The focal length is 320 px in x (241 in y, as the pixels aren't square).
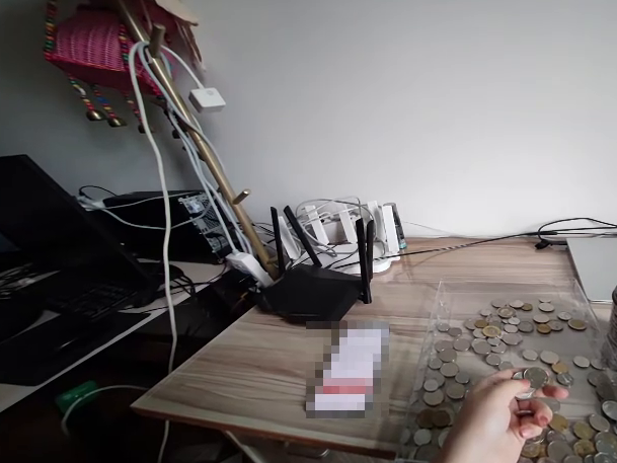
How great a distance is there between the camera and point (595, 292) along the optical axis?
413 mm

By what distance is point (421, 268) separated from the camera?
724 mm

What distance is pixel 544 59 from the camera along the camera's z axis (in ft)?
2.959

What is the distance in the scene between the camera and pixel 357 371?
466 mm

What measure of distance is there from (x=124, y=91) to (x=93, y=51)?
0.133 m

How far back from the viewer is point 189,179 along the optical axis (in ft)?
3.756

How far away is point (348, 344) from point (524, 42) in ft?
4.645

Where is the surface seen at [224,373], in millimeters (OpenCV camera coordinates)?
(-107, 280, 578)

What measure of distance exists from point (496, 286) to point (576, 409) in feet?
0.939

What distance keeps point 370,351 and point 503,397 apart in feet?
0.791

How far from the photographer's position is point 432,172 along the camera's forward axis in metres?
1.157

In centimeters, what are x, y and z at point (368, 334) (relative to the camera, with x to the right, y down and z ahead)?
(9.9, 22.4, 53.5)

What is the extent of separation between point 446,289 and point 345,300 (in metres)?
0.189

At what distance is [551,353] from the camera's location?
35.9 centimetres

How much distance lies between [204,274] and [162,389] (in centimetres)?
52.4

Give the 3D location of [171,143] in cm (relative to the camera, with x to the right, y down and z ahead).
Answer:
(-34.5, -32.8, 106.1)

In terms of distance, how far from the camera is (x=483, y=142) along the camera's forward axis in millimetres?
1056

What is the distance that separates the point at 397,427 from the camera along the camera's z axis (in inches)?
14.47
